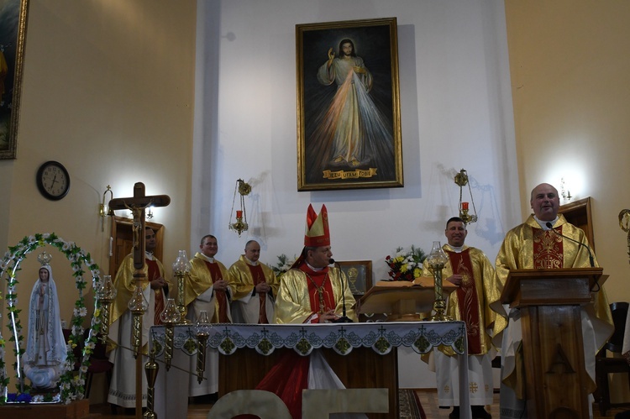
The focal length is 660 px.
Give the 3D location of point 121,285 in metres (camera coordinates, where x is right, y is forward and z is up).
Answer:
(-2.28, 7.72, -0.89)

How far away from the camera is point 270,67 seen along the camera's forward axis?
11.0 metres

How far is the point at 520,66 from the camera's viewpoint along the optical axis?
9.91 metres

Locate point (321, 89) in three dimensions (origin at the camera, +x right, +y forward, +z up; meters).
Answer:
(0.10, 10.70, 1.96)

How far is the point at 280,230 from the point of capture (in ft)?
33.9

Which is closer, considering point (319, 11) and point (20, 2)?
point (20, 2)

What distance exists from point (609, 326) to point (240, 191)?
641 centimetres

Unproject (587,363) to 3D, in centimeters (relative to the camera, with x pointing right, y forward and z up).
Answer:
(209, 502, -118)

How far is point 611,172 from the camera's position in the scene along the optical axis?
757 centimetres

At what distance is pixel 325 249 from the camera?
5578mm

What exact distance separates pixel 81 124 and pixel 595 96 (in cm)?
625

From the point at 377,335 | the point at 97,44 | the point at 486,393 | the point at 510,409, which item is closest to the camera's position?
the point at 377,335

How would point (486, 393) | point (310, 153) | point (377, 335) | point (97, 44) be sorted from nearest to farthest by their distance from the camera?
point (377, 335) → point (486, 393) → point (97, 44) → point (310, 153)

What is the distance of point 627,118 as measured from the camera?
7.32m

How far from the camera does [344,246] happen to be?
10.2 metres

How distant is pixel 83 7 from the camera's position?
8195mm

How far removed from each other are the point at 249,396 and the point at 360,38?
26.8 ft

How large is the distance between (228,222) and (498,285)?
575cm

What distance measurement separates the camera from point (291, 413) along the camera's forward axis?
425cm

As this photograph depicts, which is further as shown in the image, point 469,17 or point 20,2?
point 469,17

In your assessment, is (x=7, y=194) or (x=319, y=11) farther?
(x=319, y=11)

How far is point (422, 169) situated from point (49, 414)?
668cm

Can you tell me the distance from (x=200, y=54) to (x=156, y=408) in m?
7.43
